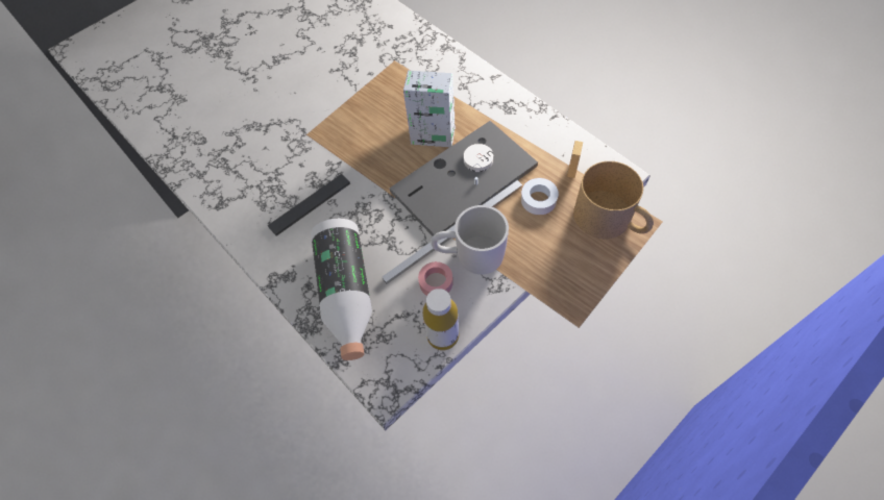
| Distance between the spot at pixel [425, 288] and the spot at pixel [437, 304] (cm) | 12 |
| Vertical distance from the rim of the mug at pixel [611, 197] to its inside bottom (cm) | 7 |
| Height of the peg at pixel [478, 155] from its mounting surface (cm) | 1 |
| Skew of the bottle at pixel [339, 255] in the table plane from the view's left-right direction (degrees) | 78 |
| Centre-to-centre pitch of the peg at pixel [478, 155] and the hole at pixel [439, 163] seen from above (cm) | 6 |
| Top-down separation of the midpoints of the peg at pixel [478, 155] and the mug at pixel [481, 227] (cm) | 17 |
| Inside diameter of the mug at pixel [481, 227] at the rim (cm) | 7 |
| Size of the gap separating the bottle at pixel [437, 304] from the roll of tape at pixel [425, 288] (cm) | 4 |
